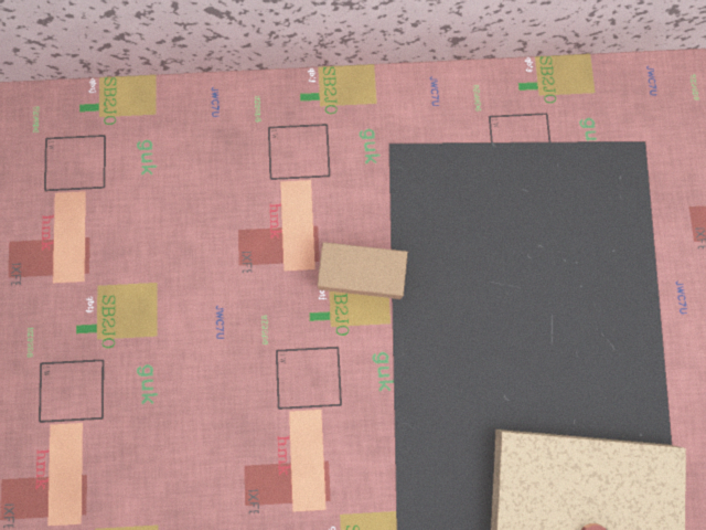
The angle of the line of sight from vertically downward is 9 deg.
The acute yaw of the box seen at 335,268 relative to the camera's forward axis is 86 deg.
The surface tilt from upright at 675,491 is 90 deg.
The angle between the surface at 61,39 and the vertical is 0 deg.
